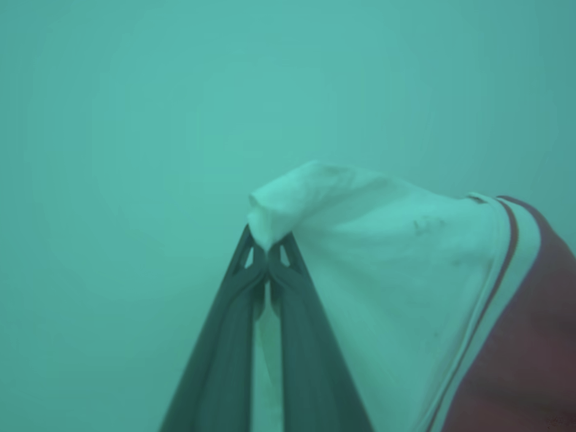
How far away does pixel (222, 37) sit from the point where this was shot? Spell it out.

Two hundred fifty millimetres

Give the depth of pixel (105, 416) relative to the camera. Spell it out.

Two hundred ninety-two millimetres

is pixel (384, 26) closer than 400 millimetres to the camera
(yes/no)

Yes

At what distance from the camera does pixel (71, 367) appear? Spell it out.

Two hundred seventy-six millimetres

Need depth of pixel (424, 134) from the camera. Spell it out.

Two hundred forty-one millimetres

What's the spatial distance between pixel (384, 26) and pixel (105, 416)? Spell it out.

Four hundred fifty-eight millimetres

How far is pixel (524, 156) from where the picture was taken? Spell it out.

Two hundred fifty-four millimetres

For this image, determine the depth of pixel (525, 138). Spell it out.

Two hundred fifty-five millimetres

